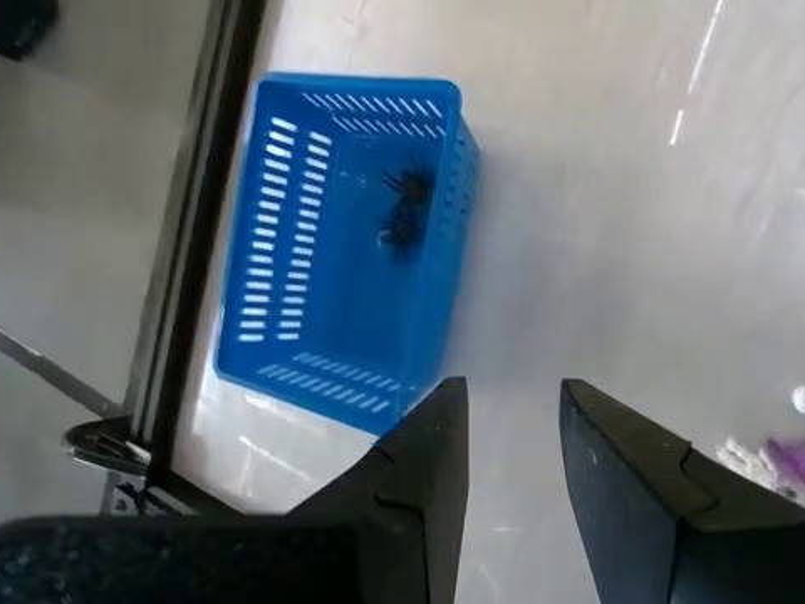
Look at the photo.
Question: How much jaw opening does the blue basket require? A rough figure will do.
Answer: About 12 cm

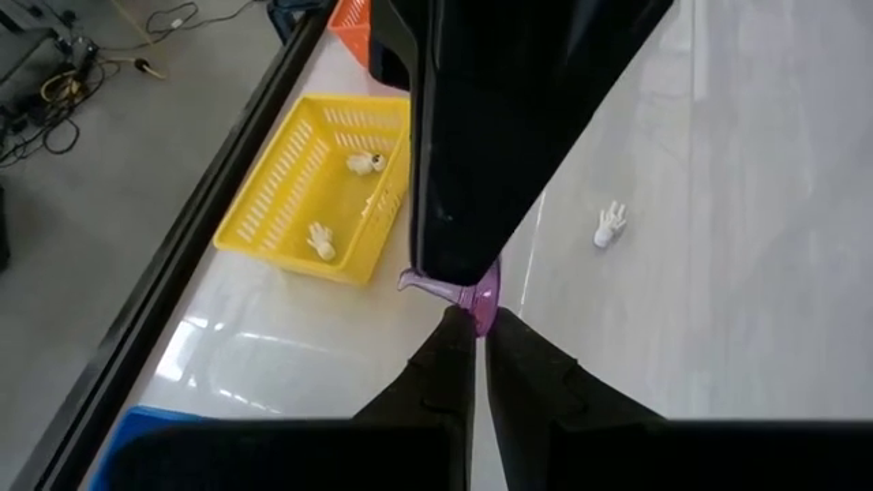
Question: How much jaw opening does the yellow basket near x=304, y=190 require? A rough figure will do.
Answer: About 12 cm

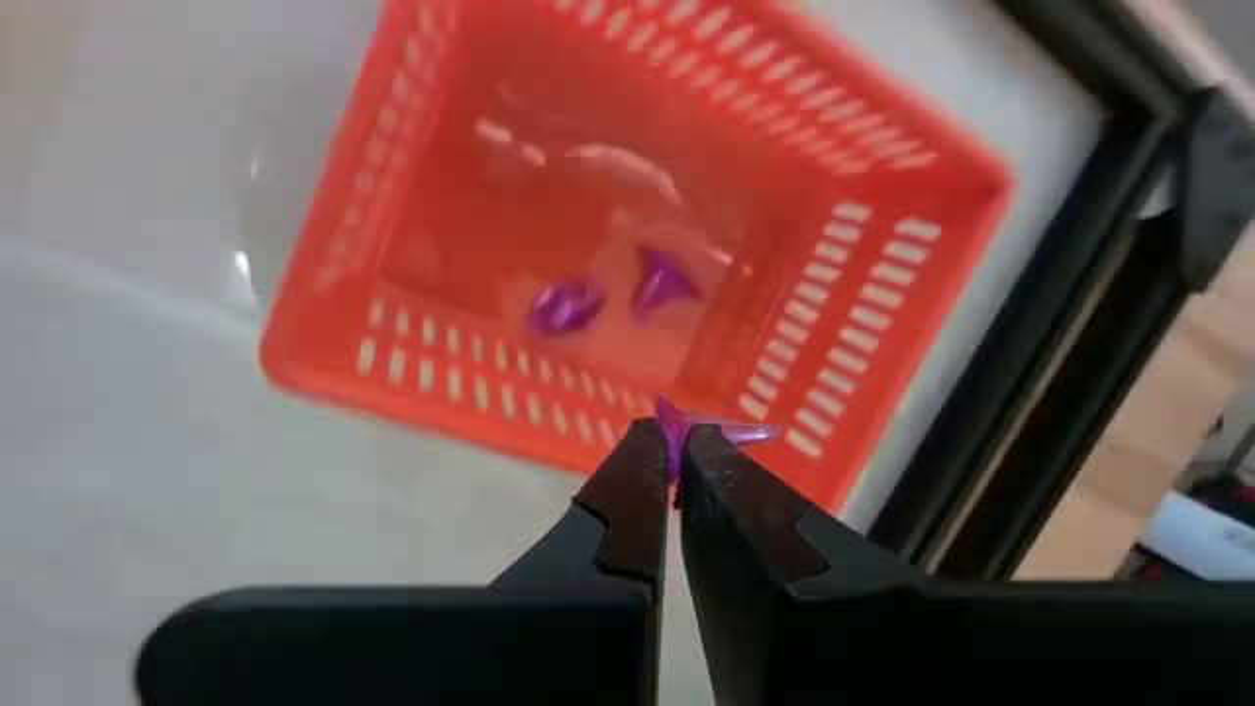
Question: How much jaw opening does the tiny purple trinket near x=569, y=304 require? A rough figure will do.
Answer: About 2 cm

